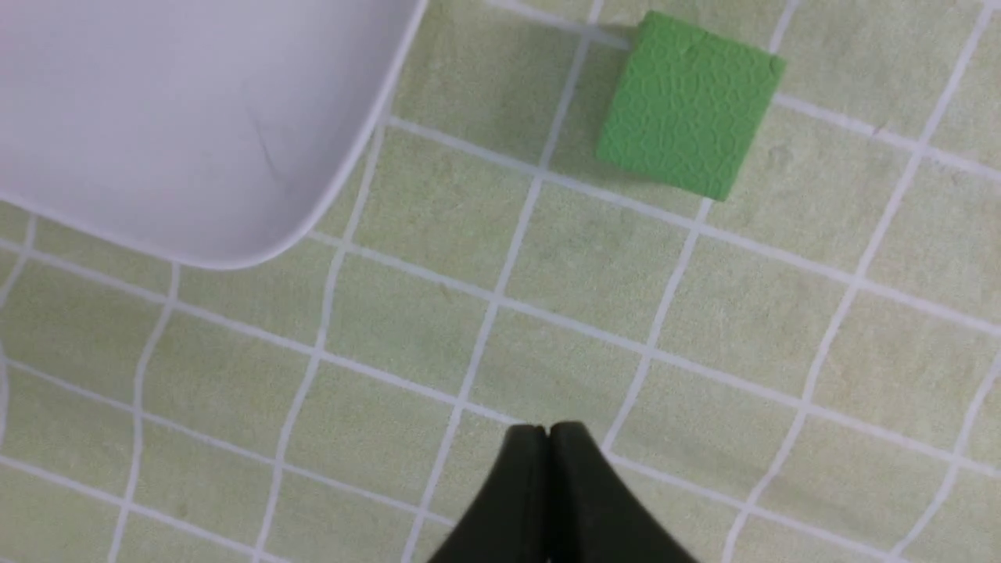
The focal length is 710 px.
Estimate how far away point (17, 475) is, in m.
0.24
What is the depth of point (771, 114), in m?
0.20
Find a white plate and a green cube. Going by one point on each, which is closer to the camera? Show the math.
White plate: pixel (189, 106), depth: about 20.5 cm
Green cube: pixel (700, 80), depth: about 16.3 cm
Compare the depths: 16.3 < 20.5
Answer: green cube
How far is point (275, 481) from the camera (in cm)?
23.4
